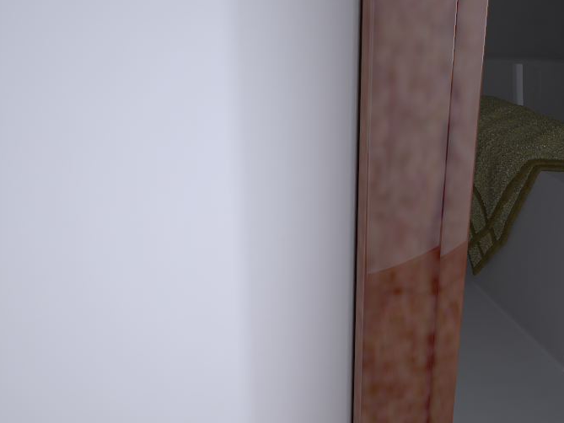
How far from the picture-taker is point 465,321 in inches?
81.3

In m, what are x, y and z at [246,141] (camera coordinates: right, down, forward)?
(-0.02, -0.05, 0.53)

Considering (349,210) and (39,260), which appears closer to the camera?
(39,260)

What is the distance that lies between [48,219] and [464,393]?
4.66 feet

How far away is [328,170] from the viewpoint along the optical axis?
550 mm

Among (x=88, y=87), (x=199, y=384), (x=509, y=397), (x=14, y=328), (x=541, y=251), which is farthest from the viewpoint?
(x=541, y=251)

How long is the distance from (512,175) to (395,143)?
1539mm

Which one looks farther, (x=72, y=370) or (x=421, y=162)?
(x=72, y=370)

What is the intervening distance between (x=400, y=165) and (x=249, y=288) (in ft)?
0.50

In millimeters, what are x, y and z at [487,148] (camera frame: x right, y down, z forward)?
(572, -174, 2074)

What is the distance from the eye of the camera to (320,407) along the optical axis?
62 centimetres

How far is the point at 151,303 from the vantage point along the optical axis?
0.56 meters

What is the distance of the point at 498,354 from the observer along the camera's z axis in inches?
74.8

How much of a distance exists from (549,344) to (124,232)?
1600 mm

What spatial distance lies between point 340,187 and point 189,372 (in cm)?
19

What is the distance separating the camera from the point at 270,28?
0.51m

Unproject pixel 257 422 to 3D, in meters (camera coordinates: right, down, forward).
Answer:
(-0.02, 0.18, 0.61)

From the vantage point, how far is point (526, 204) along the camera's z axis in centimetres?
194

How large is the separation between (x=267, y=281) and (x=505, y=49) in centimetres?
311

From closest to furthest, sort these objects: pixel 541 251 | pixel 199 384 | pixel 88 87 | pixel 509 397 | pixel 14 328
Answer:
pixel 88 87
pixel 14 328
pixel 199 384
pixel 509 397
pixel 541 251

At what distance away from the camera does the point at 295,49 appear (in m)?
0.51

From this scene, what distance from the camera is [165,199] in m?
0.53

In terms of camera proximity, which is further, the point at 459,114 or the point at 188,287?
the point at 188,287
